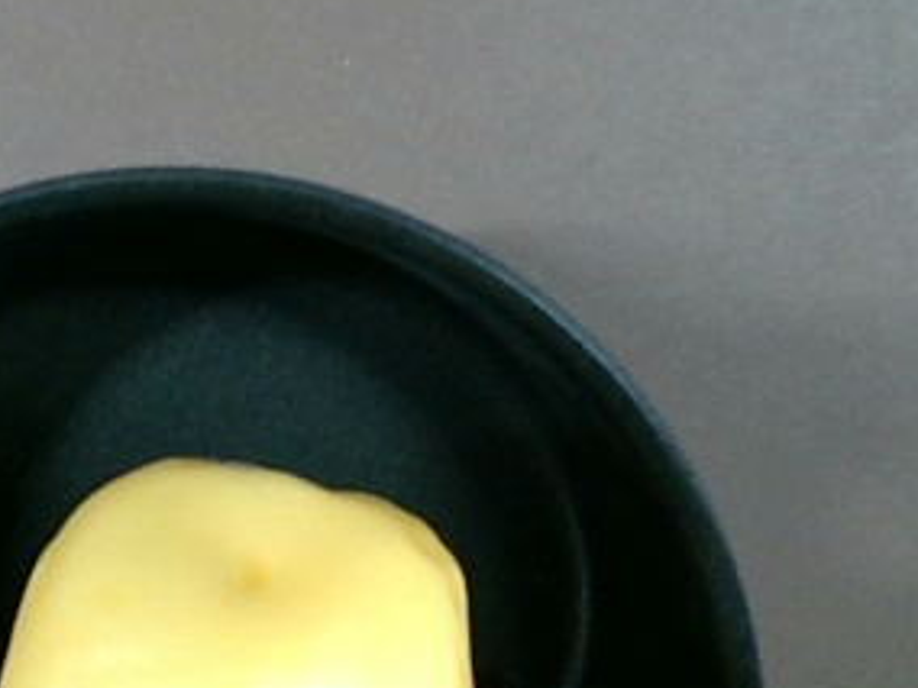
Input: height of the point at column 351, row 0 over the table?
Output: 0.0 cm.
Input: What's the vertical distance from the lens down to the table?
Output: 26.3 cm.
